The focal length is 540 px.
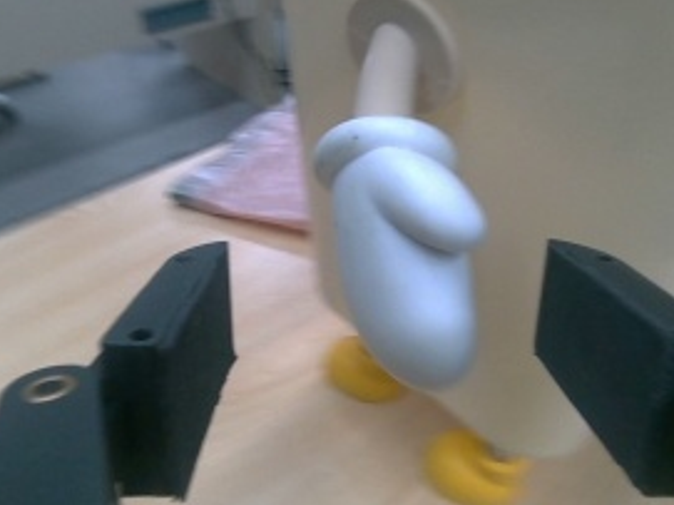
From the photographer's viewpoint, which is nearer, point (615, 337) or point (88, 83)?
point (615, 337)

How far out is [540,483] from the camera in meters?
0.266

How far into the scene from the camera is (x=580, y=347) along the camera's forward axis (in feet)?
0.307

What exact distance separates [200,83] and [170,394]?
206.1 centimetres

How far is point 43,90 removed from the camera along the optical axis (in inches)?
75.67

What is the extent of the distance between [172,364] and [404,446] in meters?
0.230

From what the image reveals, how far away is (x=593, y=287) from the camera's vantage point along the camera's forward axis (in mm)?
90

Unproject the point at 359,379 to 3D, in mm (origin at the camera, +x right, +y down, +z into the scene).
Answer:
(12, 69, 294)

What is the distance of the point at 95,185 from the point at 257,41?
656 mm

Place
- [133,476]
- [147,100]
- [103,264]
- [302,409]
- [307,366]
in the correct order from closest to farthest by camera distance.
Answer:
[133,476] < [302,409] < [307,366] < [103,264] < [147,100]

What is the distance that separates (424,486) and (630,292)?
0.209 m

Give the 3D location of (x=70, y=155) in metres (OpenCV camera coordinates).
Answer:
(-0.796, -0.290, 1.591)

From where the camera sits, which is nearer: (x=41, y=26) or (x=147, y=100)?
(x=41, y=26)

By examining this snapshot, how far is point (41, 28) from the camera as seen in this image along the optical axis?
125.0 centimetres

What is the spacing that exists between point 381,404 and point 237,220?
0.191 metres

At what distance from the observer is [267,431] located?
0.284 m

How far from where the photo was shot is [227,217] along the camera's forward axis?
419mm

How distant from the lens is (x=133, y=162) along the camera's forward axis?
1.563 m

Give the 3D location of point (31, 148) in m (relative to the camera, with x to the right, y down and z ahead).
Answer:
(-0.935, -0.319, 1.621)

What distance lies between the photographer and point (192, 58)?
2055 mm

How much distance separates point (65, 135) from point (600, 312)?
187.1 centimetres

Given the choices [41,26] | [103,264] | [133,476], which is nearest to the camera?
[133,476]

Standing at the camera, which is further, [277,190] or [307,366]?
[277,190]
